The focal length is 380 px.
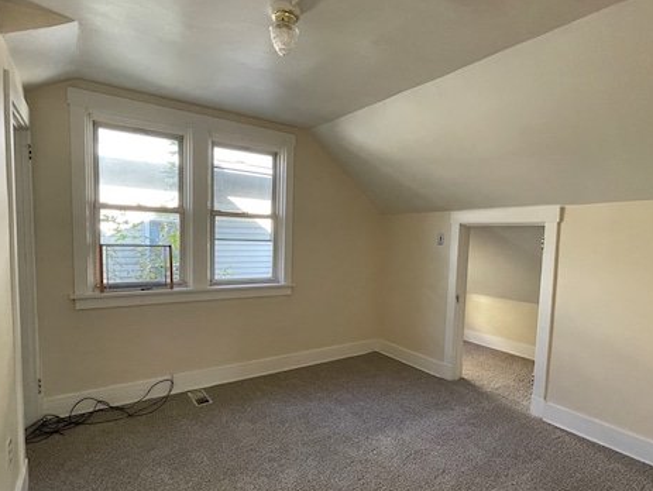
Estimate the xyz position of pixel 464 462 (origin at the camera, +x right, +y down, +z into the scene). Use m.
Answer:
(0.86, 1.36, 2.29)

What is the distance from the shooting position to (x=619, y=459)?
2364mm

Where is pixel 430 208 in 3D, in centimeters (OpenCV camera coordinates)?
(106, -37, 387)

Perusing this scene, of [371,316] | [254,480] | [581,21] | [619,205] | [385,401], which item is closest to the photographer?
[581,21]

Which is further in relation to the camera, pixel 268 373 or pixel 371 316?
pixel 371 316

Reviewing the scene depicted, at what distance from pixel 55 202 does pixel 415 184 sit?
2904mm

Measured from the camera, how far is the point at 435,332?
386 centimetres

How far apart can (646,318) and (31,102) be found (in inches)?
169

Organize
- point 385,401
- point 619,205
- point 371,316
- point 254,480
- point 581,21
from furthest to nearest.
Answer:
point 371,316, point 385,401, point 619,205, point 254,480, point 581,21

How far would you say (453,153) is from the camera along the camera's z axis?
117 inches

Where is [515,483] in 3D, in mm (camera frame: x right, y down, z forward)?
(1086, 1367, 2090)

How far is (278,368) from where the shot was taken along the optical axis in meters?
3.75

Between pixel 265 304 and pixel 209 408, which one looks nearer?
pixel 209 408

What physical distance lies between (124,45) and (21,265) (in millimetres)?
1562

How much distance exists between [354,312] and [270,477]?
2.39 m

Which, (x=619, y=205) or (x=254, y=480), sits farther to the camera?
(x=619, y=205)

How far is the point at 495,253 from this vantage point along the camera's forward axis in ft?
15.1

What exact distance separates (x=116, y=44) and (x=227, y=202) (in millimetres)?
1523

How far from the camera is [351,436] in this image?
2570 millimetres

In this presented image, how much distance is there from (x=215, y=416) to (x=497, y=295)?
3.73 meters

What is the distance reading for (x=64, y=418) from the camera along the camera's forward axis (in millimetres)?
2710

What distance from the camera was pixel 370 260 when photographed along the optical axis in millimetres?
4447

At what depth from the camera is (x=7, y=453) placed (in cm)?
162
